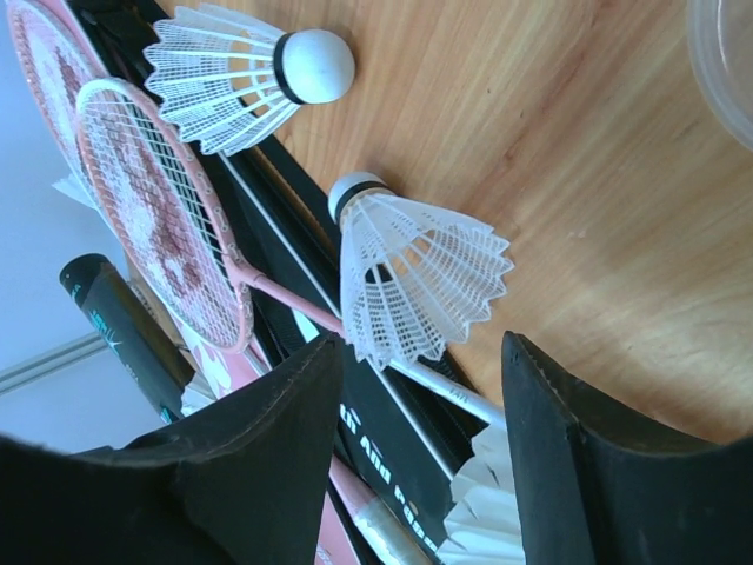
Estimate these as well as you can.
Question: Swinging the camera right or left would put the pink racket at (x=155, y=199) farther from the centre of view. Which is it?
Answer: right

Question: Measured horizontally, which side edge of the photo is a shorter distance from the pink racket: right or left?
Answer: left

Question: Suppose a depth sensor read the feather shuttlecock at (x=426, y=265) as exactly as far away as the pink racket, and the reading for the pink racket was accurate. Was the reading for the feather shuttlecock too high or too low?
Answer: too high

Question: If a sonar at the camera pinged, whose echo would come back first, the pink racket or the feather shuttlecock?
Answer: the feather shuttlecock

